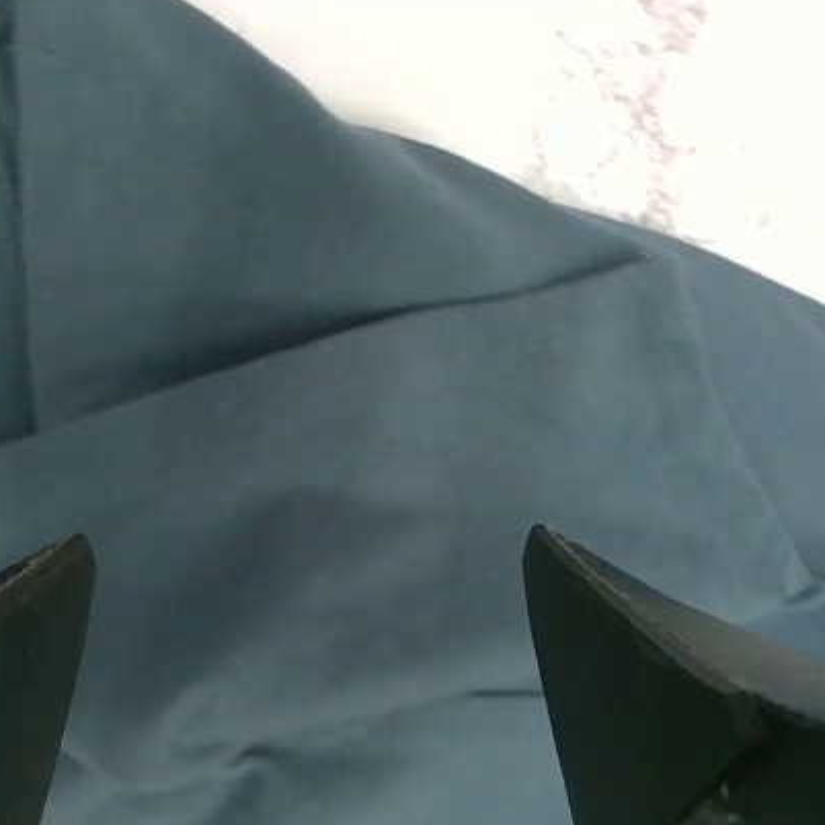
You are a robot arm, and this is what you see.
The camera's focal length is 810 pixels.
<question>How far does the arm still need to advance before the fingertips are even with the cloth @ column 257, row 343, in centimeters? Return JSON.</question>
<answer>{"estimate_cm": 5.9}</answer>
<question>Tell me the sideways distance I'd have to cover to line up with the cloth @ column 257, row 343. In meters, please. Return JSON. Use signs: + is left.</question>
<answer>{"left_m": 0.011}</answer>
